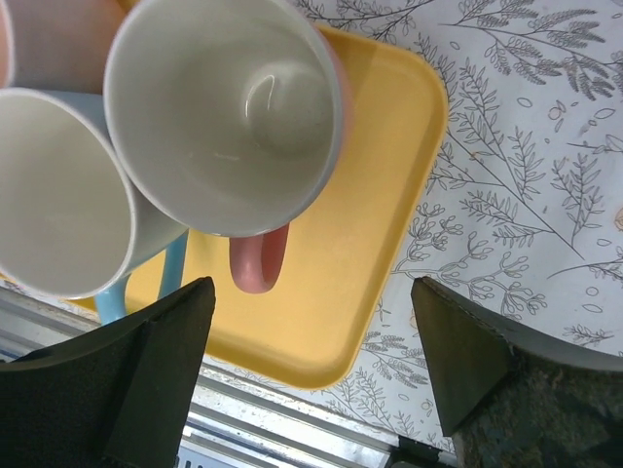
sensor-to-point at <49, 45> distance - 15.7 cm.
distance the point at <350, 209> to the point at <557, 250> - 12.1 cm.
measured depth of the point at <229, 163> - 17.8 cm.
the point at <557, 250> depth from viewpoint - 21.8 cm.
